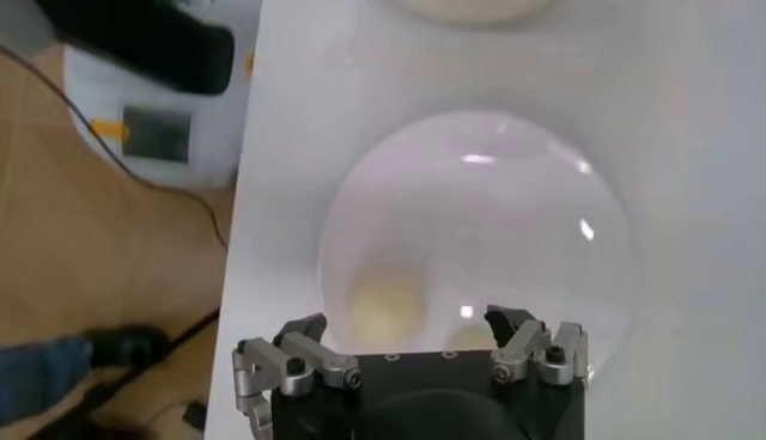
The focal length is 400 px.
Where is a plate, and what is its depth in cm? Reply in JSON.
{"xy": [515, 191], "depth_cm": 41.3}
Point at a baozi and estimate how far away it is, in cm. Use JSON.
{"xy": [385, 299], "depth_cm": 41.0}
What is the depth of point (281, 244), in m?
0.413
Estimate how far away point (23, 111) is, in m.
1.153
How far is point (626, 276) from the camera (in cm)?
41.2
